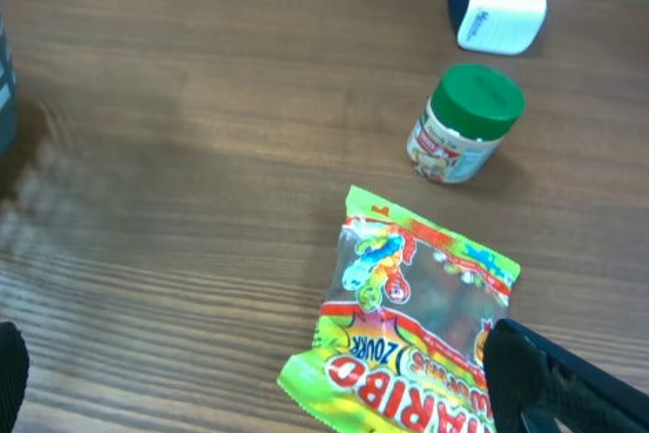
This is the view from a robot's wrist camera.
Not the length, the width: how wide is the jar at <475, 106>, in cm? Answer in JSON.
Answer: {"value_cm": 6.4}
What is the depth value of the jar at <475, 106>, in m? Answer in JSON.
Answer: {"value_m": 0.338}
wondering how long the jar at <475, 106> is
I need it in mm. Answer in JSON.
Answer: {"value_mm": 103}
